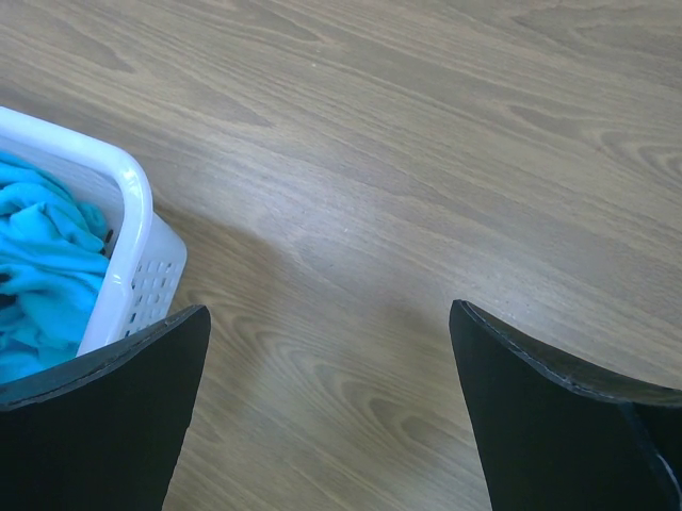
Decreasing the gripper's distance from the cloth at (x=53, y=263) requires a lateral move to the left.
The translation of the white basket at (x=100, y=172) that puts it where the cloth at (x=53, y=263) is, in camera coordinates, is 0.060 m left, 0.047 m down and 0.051 m forward.
